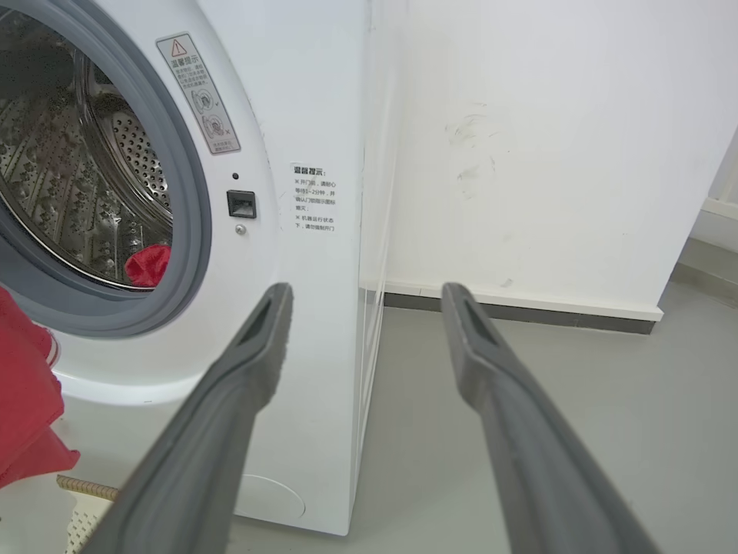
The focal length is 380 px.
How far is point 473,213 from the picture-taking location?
0.890 meters

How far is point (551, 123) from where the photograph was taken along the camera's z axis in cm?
77.5

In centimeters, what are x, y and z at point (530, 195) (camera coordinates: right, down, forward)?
(35.8, -18.1, 85.1)

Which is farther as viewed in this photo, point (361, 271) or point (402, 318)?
point (402, 318)

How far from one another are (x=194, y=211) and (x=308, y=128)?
0.424 ft

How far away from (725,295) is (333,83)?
1.440 m

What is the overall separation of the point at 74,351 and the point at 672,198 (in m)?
1.089

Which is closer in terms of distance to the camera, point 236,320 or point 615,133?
point 236,320

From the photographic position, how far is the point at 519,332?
96.1cm

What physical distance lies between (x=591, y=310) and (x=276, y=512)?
2.745 ft

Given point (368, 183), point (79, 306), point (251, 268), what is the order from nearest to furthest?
point (368, 183), point (251, 268), point (79, 306)

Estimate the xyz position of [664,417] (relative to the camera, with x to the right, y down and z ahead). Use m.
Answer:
(0.583, 0.277, 0.749)

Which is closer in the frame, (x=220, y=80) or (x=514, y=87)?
(x=220, y=80)

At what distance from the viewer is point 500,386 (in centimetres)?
8.0

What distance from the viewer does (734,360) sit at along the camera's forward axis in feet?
2.965

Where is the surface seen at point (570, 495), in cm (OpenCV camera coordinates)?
(3.2, 3.4, 6.0)

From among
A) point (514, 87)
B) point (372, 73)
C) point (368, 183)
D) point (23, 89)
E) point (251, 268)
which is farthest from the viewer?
point (514, 87)

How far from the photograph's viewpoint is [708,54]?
0.676 meters

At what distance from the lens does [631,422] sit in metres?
0.738

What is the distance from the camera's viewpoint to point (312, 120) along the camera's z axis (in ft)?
0.813

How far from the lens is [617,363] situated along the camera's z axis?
880 millimetres

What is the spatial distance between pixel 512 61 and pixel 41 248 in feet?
2.737

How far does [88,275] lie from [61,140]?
11.42 inches
